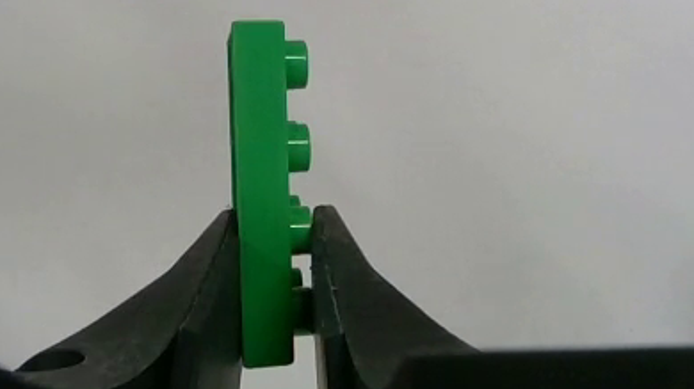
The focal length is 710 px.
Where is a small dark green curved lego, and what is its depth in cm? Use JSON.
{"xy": [269, 64], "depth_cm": 12.9}
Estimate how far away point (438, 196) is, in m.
0.441
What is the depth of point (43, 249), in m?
0.455
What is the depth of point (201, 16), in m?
0.563
